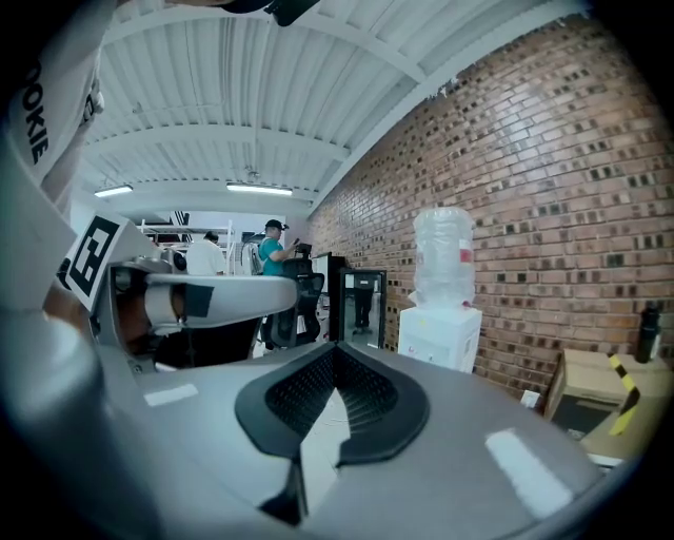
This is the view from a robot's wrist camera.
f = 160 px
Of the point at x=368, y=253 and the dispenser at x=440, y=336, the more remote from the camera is the point at x=368, y=253.
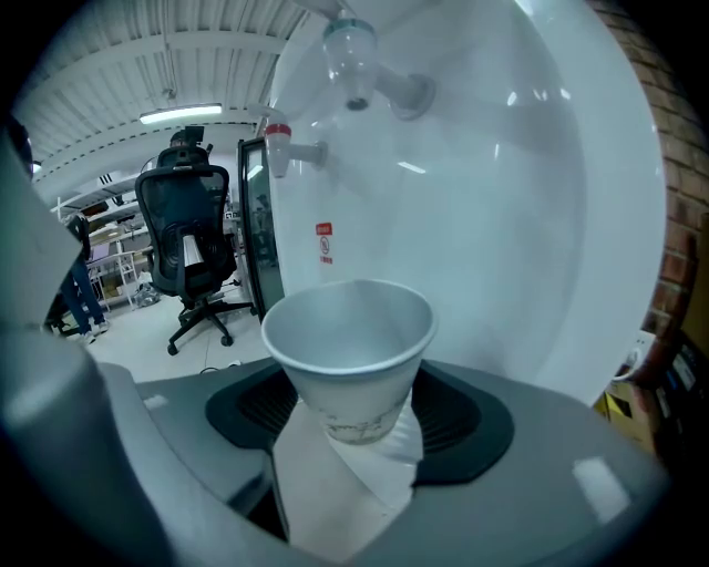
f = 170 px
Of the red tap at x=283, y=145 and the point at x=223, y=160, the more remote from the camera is the point at x=223, y=160.
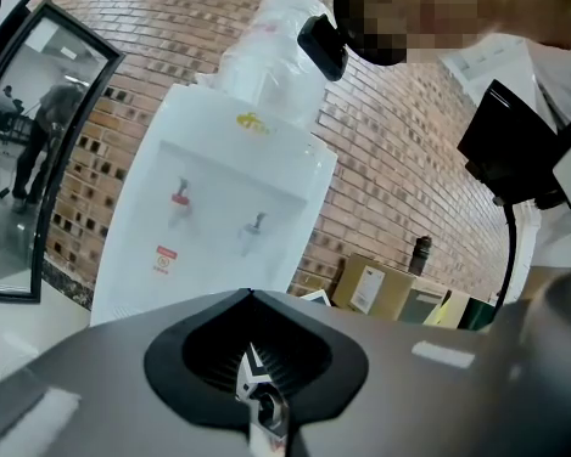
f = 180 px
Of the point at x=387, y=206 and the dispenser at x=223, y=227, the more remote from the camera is the point at x=387, y=206.
